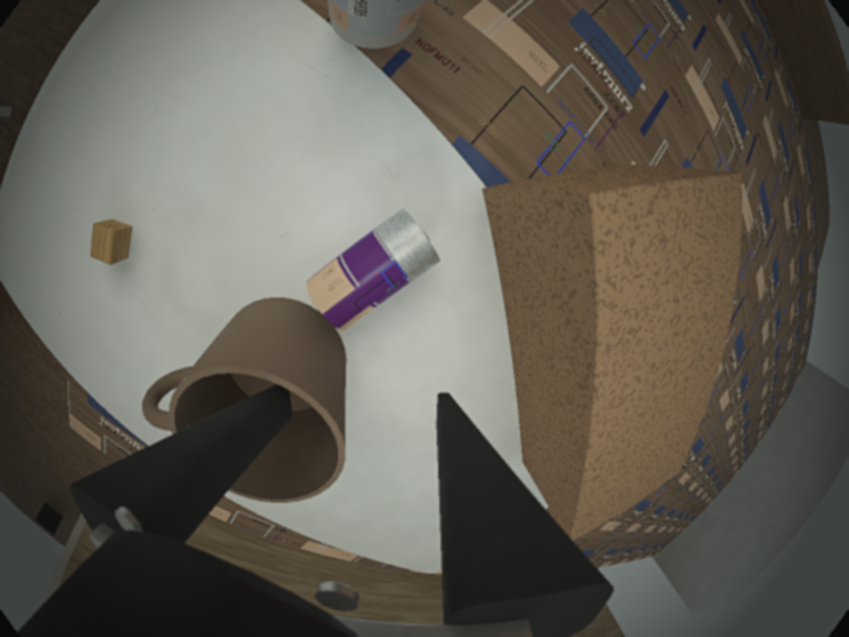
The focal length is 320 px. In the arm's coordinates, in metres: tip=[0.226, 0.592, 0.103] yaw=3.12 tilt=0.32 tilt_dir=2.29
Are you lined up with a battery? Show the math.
Battery: at (372, 270)
Going straight down, the gripper lands at: (357, 332)
Gap right in the image ≈ 0.009 m
Gap up in the image ≈ 0.046 m
Image right, in the arm's axes = (cos(yaw), sin(yaw)) = (cos(3.12), sin(3.12)) = (-1.000, 0.022)
Image up, in the arm's axes = (-sin(yaw), cos(yaw)) = (-0.022, -1.000)
Move = gap right × image right + gap up × image up = 0.009 × (-1.000, 0.022) + 0.046 × (-0.022, -1.000) = (-0.010, -0.046) m
New position = tip + move = (0.226, 0.592) + (-0.010, -0.046) = (0.216, 0.546) m
Length of the move = √((-0.010)² + (-0.046)²) = 0.047 m
Lined up (within 0.02 m)? 0.047 ≥ 0.02, so no
